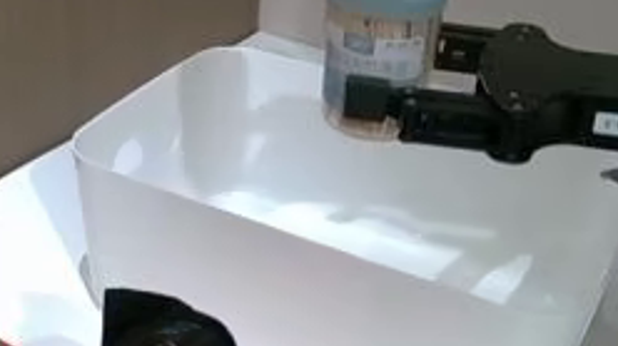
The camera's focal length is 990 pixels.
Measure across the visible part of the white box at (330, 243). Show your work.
Physical size ≈ 27.4 cm
Edge pixels: (78, 165), (588, 323)
Size in the image = sqrt((588 - 78)^2 + (323 - 165)^2) = 534 px
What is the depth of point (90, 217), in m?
0.58
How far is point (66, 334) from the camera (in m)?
0.60
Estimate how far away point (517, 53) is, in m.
0.42
